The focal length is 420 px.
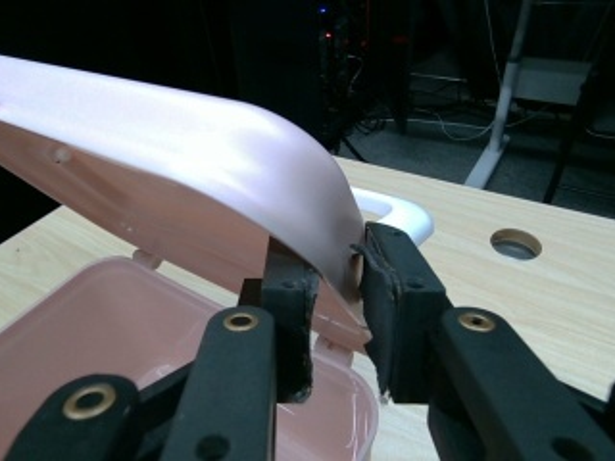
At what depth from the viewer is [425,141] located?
185.6cm

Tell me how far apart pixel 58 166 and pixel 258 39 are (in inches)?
59.53

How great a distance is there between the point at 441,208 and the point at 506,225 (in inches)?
2.88

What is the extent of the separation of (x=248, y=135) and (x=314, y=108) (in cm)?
166.8

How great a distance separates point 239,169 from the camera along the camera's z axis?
83 mm

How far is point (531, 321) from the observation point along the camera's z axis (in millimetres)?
368

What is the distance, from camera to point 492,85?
1.89 meters

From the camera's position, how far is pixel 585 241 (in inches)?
17.29

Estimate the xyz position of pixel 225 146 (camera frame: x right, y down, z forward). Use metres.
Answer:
(-0.017, -0.017, 0.085)

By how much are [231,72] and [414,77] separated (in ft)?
3.40

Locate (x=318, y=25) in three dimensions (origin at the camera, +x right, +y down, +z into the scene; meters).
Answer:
(0.037, -0.732, 1.488)

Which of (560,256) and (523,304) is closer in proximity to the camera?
(523,304)

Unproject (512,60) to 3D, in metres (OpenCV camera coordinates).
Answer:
(0.703, -0.585, 1.441)

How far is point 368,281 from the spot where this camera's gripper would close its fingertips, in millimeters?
21

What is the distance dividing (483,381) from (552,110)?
2061mm

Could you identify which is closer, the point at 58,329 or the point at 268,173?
the point at 268,173

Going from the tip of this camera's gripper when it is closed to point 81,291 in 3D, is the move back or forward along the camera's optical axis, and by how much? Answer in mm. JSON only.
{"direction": "forward", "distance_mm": 159}

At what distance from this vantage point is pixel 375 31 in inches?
71.80

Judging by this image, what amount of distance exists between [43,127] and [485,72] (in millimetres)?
2093

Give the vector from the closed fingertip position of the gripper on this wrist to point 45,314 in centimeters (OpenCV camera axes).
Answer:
(-17.2, 4.4, 14.6)

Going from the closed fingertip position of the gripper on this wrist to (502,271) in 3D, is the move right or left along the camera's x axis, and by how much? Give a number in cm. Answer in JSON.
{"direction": "right", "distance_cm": 18.6}

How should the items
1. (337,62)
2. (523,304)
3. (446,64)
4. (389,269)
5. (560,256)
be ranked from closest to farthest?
1. (389,269)
2. (523,304)
3. (560,256)
4. (337,62)
5. (446,64)

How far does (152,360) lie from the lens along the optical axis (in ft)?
1.07

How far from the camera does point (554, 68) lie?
4.655ft

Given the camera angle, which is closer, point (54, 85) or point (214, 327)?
point (214, 327)

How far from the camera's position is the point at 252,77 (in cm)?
164.9

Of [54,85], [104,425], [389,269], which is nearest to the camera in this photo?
[104,425]
